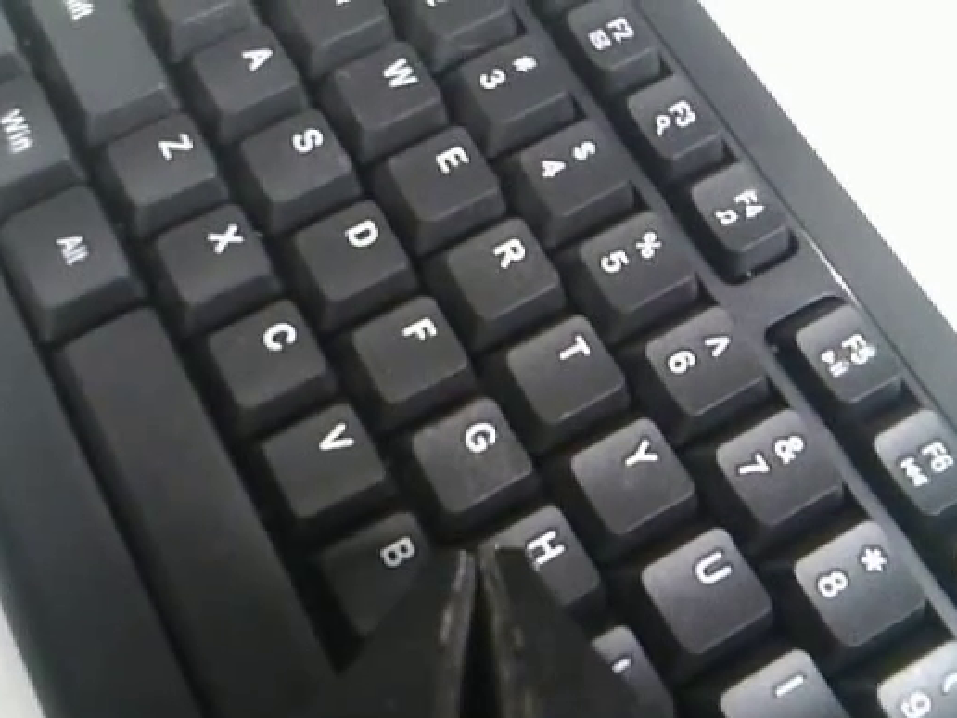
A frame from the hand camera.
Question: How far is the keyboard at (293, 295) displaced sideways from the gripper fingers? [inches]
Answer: 1 in left

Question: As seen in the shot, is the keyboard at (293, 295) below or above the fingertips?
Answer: above

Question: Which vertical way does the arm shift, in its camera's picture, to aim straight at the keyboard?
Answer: up

